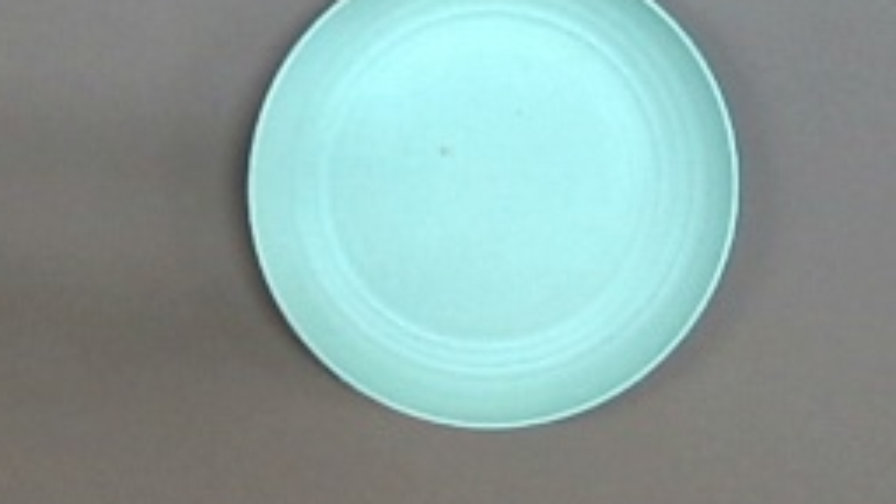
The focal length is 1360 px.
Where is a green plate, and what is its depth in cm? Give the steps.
Position in the image: (495, 183)
Opposite edges: (246, 187), (740, 187)
Apparent size = 740 − 246 = 494 px
Physical size ≈ 22.6 cm
Distance from the camera = focal length × physical size / apparent size = 1360 × 22.6 / 494 = 62.2 cm
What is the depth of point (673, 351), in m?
0.649
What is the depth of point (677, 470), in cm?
65.7
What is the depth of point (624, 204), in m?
0.637
